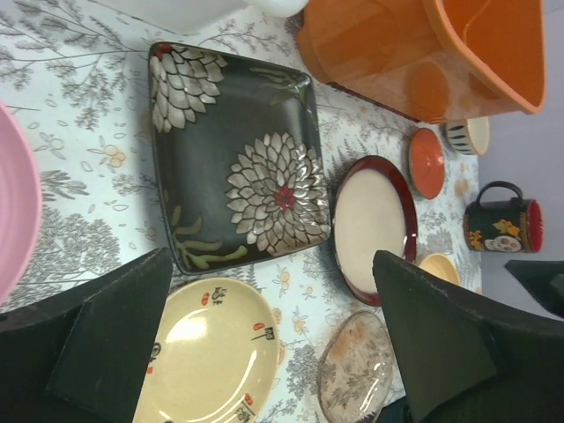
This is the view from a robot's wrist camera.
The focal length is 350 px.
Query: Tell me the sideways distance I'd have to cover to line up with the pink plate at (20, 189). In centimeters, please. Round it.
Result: Left: 16 cm.
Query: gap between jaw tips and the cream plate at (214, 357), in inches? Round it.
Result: Approx. 8 in.
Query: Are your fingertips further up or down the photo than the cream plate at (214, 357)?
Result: Up.
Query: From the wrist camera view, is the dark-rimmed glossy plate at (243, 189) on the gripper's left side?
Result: Yep.
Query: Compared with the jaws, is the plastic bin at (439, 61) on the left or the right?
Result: Right.
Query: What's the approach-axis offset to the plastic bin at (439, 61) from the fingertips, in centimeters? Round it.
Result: Approx. 25 cm.
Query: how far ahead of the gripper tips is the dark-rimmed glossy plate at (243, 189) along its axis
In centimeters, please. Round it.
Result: Approx. 15 cm.
